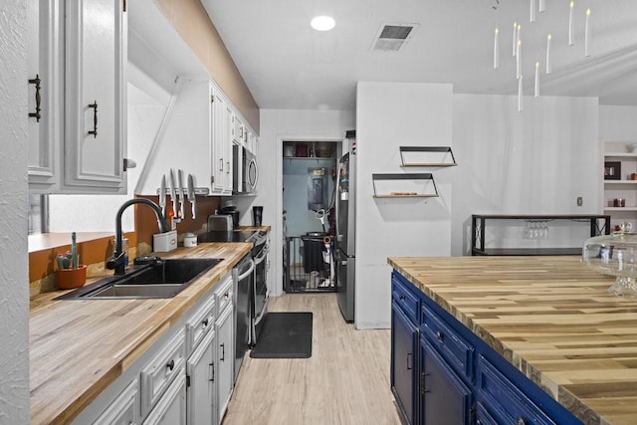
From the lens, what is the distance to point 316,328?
3.70m

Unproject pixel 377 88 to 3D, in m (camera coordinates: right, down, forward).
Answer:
(0.64, -1.34, 3.80)

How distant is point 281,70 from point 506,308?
304 cm

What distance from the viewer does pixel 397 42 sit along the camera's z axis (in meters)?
2.88

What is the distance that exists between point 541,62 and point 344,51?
6.22ft

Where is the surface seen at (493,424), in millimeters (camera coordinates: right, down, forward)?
(524, 636, 1059)

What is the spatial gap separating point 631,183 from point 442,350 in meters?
4.85

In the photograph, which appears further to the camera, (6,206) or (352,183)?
(352,183)

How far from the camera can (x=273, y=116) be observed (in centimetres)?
498

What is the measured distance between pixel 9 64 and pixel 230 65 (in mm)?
2982

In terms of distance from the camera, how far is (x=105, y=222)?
6.79 feet

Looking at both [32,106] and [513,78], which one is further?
[513,78]

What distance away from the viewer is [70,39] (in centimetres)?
105

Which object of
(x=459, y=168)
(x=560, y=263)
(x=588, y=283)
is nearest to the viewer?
(x=588, y=283)

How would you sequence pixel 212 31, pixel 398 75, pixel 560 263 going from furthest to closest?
1. pixel 398 75
2. pixel 212 31
3. pixel 560 263

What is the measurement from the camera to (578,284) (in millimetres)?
1586

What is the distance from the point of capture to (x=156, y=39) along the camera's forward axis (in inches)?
78.1

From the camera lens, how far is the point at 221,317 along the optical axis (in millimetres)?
2047

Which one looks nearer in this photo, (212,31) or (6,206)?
(6,206)

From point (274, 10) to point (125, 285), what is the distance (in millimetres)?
1973

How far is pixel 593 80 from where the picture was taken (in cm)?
381

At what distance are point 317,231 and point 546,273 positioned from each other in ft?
17.1

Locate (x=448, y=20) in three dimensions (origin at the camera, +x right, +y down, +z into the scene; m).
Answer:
(0.93, -1.38, 2.53)
